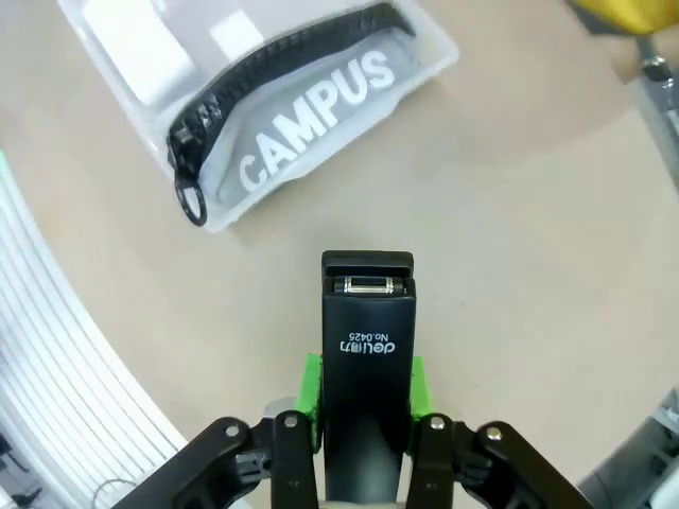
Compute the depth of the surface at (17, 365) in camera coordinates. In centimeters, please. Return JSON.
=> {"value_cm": 47.8}
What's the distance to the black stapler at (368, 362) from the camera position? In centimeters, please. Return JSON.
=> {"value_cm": 11.2}
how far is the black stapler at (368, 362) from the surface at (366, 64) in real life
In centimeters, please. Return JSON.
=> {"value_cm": 24.0}
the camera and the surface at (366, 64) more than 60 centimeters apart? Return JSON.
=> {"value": false}
